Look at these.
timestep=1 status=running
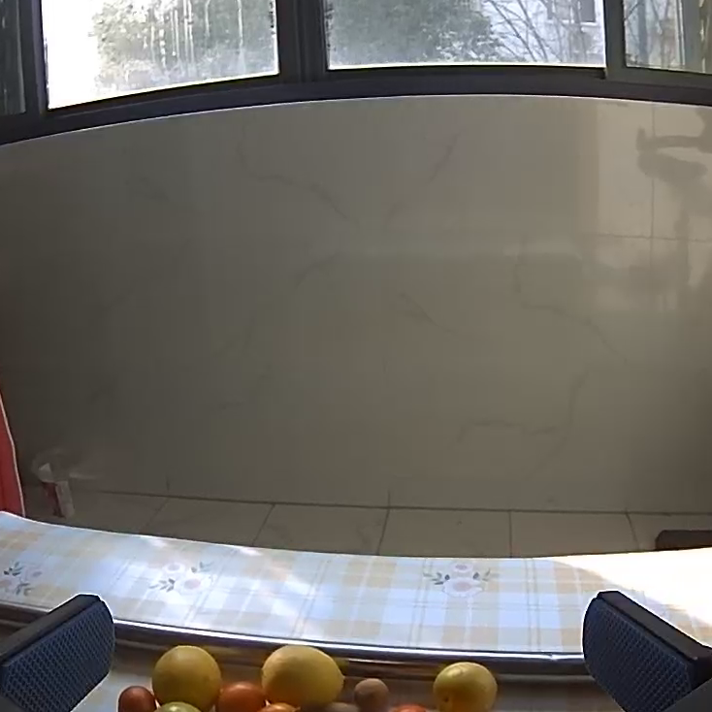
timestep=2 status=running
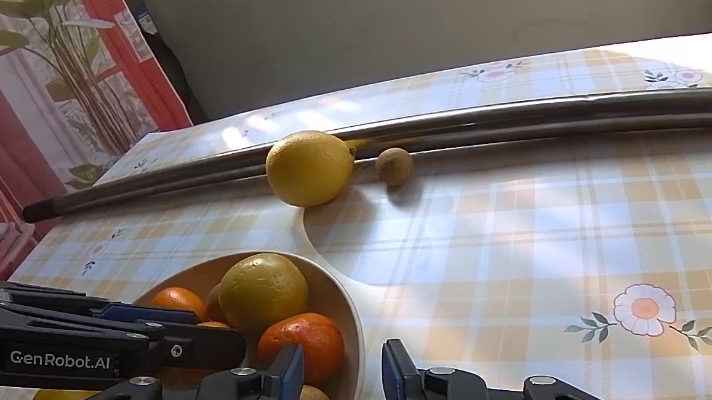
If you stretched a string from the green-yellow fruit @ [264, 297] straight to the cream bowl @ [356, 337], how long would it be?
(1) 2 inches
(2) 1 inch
(1) 2 inches
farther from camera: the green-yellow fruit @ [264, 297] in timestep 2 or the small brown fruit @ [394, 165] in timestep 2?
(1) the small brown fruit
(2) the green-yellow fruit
(1) the small brown fruit
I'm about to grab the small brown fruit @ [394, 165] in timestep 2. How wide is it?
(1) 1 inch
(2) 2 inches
(1) 1 inch
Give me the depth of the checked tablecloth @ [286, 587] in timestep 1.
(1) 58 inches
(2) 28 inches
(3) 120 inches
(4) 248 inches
(2) 28 inches
